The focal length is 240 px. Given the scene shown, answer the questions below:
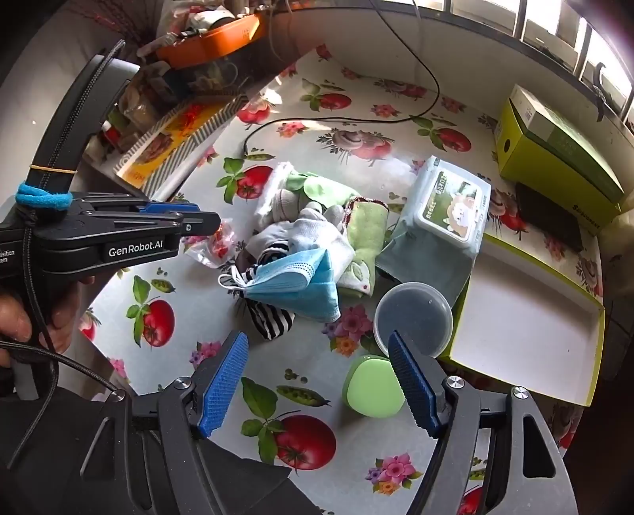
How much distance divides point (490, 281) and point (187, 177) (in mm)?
545

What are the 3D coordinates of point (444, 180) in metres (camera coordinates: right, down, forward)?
(0.140, -0.097, 0.229)

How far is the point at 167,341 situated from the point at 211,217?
8.19 inches

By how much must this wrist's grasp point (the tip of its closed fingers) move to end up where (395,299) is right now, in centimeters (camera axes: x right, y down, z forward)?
(6.5, -1.1, 6.8)

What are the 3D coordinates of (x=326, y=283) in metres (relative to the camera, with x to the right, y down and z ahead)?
(0.007, 0.010, 0.176)

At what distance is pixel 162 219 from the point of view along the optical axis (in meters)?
0.12

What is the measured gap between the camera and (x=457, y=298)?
0.722ft

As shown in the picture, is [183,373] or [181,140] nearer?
[183,373]

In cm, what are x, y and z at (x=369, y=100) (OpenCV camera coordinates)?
(10.8, -34.4, 40.3)

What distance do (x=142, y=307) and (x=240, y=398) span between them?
0.676 ft

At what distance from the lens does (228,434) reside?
0.22m

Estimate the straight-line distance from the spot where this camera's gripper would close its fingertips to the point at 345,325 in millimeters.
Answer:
129

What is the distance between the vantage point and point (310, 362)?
0.24 meters

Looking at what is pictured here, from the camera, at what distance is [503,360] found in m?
0.21

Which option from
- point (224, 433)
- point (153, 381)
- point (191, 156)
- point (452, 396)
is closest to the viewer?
point (452, 396)

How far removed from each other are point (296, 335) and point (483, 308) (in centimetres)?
21.9

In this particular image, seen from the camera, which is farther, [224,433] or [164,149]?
[164,149]

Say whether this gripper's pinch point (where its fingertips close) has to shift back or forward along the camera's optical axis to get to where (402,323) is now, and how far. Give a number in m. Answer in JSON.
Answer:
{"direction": "forward", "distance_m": 0.062}

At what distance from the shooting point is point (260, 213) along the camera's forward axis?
0.872ft

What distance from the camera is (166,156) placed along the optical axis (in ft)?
1.40

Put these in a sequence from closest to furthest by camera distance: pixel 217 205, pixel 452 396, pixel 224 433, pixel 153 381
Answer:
1. pixel 452 396
2. pixel 224 433
3. pixel 153 381
4. pixel 217 205

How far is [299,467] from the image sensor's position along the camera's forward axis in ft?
0.65

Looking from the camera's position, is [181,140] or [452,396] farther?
[181,140]

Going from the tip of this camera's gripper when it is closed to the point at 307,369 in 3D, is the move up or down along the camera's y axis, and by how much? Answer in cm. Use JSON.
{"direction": "down", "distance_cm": 6.9}

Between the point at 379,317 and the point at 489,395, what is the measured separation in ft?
0.42

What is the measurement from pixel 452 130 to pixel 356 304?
374 mm

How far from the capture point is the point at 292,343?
253 millimetres
